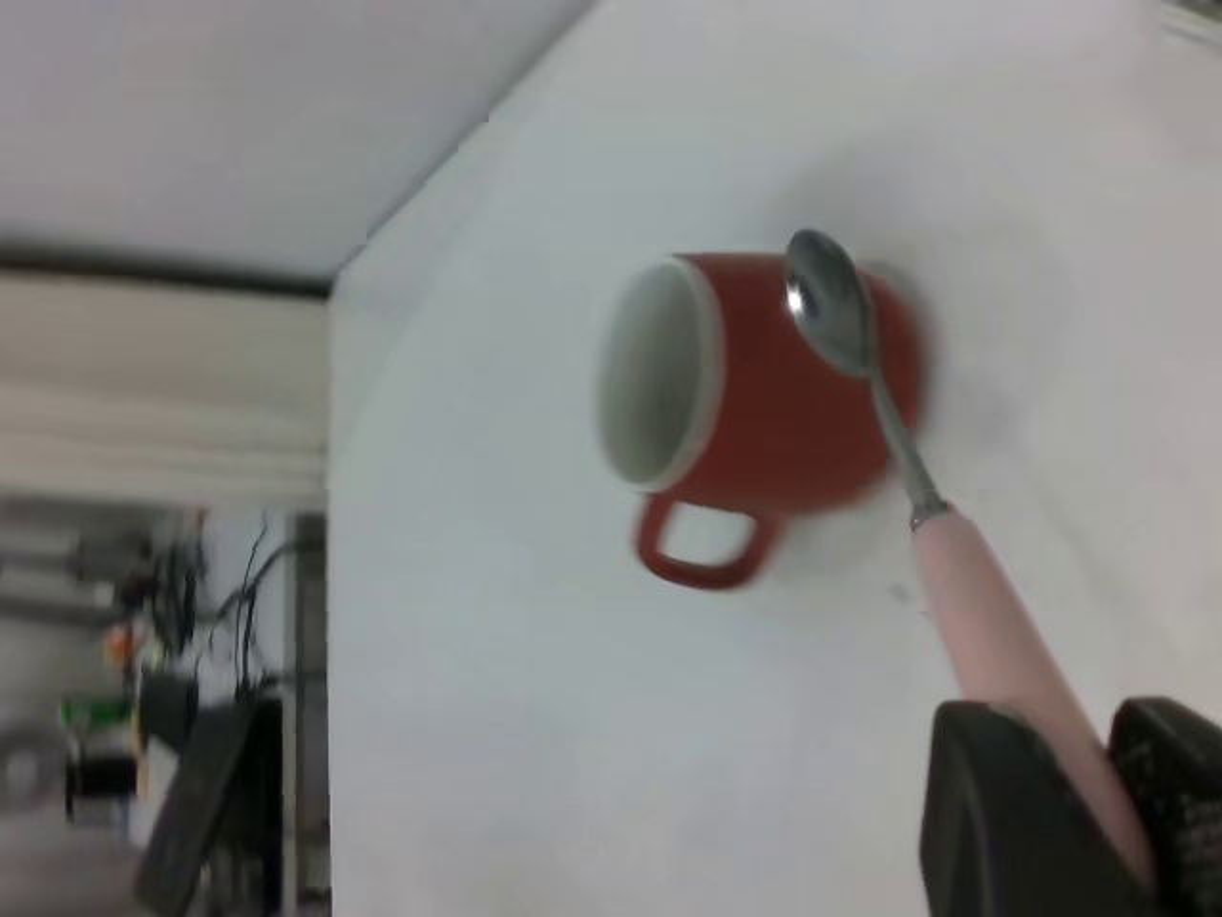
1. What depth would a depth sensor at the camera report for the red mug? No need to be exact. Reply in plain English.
Maybe 34 centimeters.
